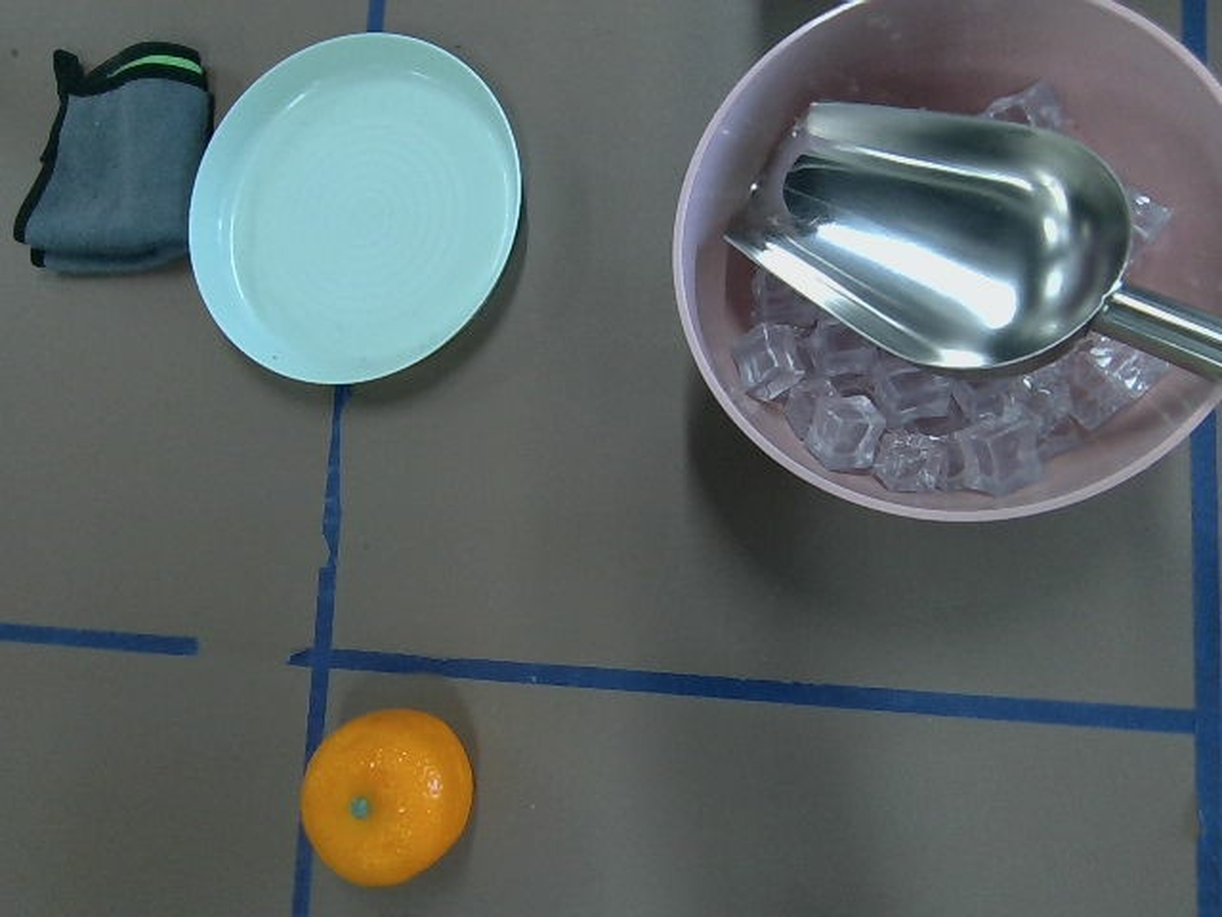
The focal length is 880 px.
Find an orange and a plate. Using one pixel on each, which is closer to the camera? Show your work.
Orange: at (388, 784), depth ≈ 38.3 cm
Plate: at (358, 191), depth ≈ 47.5 cm
Depths: 38.3 < 47.5
Closer: orange
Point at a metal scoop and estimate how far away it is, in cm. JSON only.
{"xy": [965, 239], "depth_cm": 33.1}
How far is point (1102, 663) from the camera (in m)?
0.374
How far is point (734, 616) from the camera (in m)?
0.410
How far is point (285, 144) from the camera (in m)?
0.486
